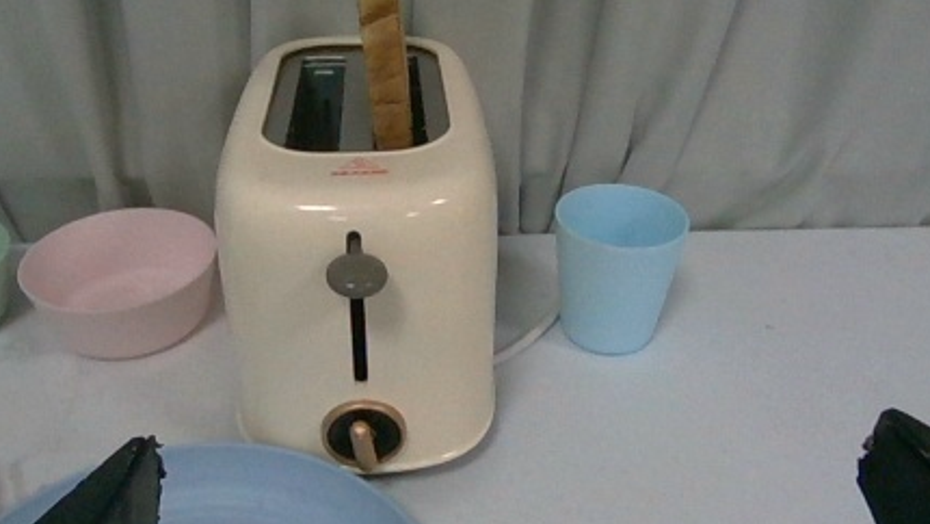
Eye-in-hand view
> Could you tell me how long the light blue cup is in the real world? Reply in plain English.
Along its longest axis, the light blue cup measures 0.103 m.
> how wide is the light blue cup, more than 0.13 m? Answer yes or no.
no
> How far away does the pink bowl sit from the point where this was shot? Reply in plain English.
The depth at the pink bowl is 0.580 m.
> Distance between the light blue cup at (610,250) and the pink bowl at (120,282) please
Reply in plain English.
A string stretched from the light blue cup at (610,250) to the pink bowl at (120,282) would measure 0.325 m.
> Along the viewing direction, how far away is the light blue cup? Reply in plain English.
The range from the camera to the light blue cup is 0.473 m.
